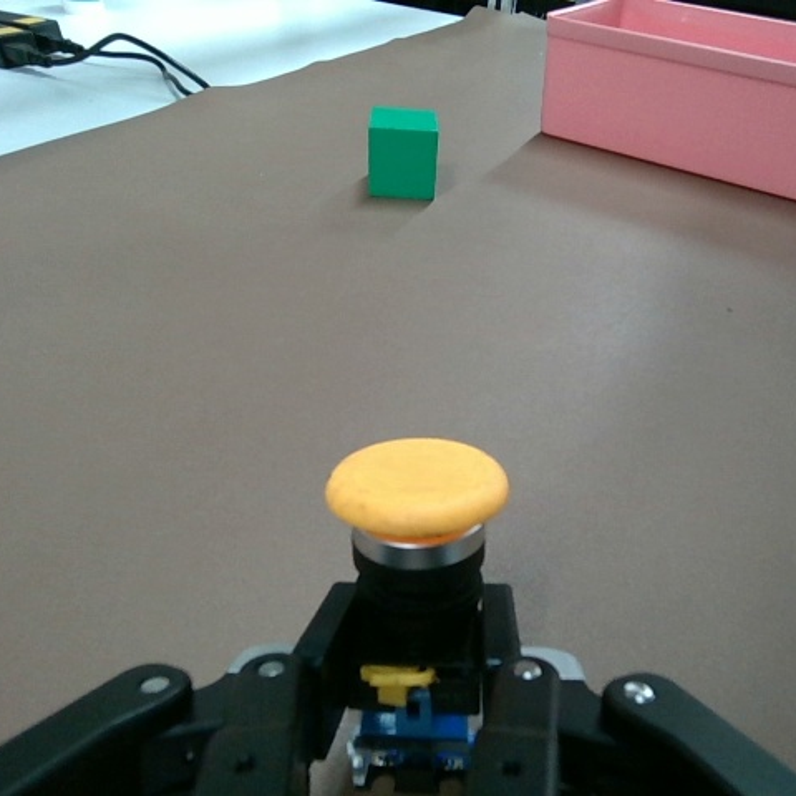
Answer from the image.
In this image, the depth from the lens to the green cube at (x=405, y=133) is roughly forty-four centimetres.
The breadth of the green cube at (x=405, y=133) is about five centimetres.
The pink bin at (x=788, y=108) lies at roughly fifty centimetres from the camera.
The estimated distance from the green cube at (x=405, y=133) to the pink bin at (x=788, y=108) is thirty-one centimetres.
